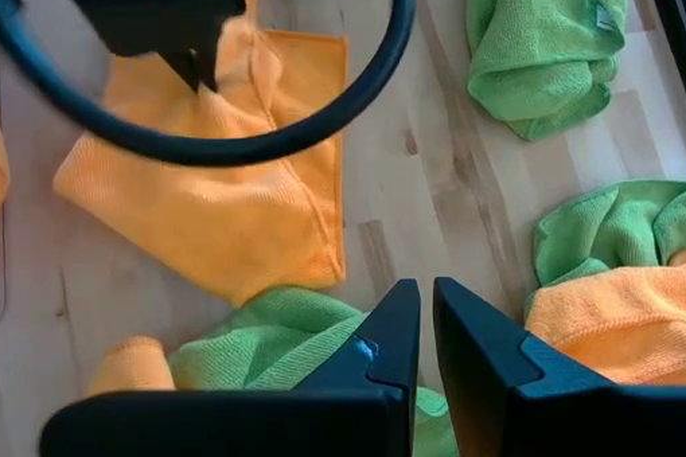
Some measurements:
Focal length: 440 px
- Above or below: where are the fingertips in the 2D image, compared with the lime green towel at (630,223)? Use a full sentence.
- The fingertips appear below the lime green towel at (630,223) in the 2D image.
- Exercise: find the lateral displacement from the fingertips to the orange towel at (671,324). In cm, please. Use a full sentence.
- The side-to-side move that centers the gripper on the orange towel at (671,324) is 17.1 centimetres right.
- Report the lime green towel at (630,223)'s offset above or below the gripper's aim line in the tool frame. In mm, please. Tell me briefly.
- The gripper should go 66 millimetres down.
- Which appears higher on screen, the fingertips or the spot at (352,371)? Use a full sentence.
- In the 2D image, the fingertips appear higher than the spot at (352,371).
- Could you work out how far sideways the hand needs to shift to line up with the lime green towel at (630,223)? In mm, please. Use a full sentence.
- Compared with the fingertips, the lime green towel at (630,223) sits off to the side by 183 millimetres right.
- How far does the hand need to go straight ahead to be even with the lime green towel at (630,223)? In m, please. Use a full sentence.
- The gripper's remaining advance to be level with the lime green towel at (630,223) is 0.238 metres.
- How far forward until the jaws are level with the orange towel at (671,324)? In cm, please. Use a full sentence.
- The remaining forward travel before the fingers are even with the orange towel at (671,324) is 14.6 centimetres.
